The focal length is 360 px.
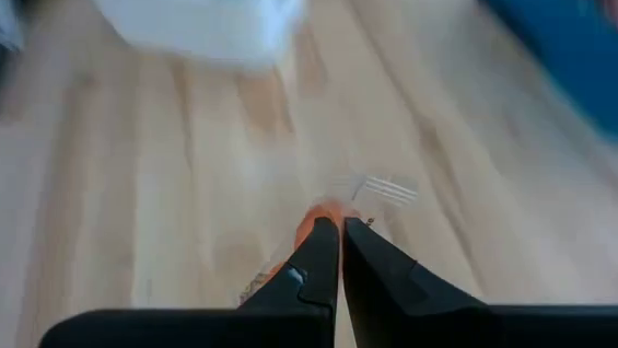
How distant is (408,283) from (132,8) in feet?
1.179

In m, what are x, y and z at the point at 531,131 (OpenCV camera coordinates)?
(0.177, -0.034, 0.282)

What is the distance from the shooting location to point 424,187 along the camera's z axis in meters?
0.261

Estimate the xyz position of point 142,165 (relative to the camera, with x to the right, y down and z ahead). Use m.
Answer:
(-0.135, -0.007, 0.291)

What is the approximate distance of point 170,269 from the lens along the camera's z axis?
242 mm

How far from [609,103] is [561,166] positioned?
5.8 cm

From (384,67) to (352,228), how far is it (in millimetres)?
266

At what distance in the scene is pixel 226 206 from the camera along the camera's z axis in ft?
0.871

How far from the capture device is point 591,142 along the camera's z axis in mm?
272

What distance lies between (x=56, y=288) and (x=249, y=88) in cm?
21.5

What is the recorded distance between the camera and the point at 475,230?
0.791 ft

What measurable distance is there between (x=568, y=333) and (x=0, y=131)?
42.4cm

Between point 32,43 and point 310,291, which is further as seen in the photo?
point 32,43

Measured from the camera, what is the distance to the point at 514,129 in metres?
0.284

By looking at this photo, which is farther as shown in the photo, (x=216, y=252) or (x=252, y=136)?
(x=252, y=136)

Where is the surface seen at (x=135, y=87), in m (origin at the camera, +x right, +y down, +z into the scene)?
(-0.167, -0.083, 0.343)

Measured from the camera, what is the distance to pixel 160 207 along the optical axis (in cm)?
26.9

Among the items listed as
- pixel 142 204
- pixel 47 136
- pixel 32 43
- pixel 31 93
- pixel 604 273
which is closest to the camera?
pixel 604 273

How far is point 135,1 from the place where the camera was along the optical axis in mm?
318

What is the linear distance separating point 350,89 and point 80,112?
0.819 feet

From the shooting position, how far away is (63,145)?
0.309 metres

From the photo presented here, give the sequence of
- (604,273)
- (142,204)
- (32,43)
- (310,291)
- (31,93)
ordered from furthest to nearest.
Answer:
(32,43)
(31,93)
(142,204)
(604,273)
(310,291)

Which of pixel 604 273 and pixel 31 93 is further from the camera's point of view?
pixel 31 93
